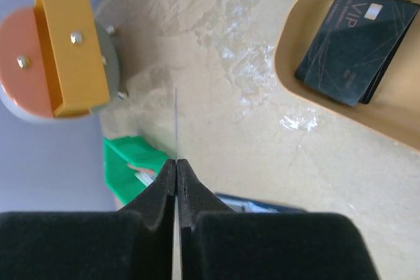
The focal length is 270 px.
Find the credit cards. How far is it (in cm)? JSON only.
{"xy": [357, 45], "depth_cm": 22.6}
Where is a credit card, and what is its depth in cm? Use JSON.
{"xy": [176, 115], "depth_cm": 49.5}
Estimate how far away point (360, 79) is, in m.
0.228
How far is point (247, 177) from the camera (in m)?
0.383
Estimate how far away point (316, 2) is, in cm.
24.3
